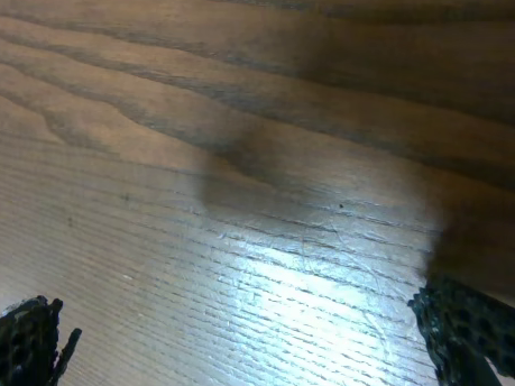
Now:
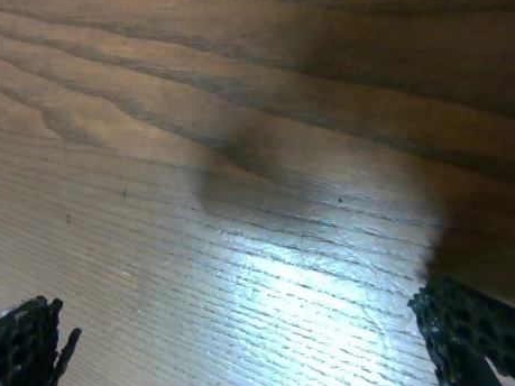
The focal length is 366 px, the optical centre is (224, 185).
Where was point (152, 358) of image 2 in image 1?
[152, 362]
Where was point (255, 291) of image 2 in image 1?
[256, 295]
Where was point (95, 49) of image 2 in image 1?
[99, 55]
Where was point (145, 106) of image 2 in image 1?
[147, 111]
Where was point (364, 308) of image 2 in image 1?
[364, 313]
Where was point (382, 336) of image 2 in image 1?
[382, 341]
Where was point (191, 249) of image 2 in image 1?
[193, 254]
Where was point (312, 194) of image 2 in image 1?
[313, 200]
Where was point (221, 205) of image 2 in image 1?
[223, 210]
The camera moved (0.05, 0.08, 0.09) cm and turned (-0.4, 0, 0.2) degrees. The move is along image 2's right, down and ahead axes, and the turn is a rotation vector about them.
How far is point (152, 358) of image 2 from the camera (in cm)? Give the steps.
Same point in image 1: (152, 362)
Lens distortion: small
With the camera's turn undone = (152, 362) rotated by (0.4, 0, -0.2) degrees = (153, 359)
Shift in x = 153 − 152 = 1 px, too small to triangulate
Depth ≈ 15.9 cm
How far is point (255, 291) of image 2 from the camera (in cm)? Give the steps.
Same point in image 1: (256, 295)
Lens distortion: small
With the camera's turn undone = (256, 295) rotated by (0.4, 0, -0.2) degrees = (256, 292)
Shift in x = 256 − 255 = 1 px, too small to triangulate
Depth ≈ 12.9 cm
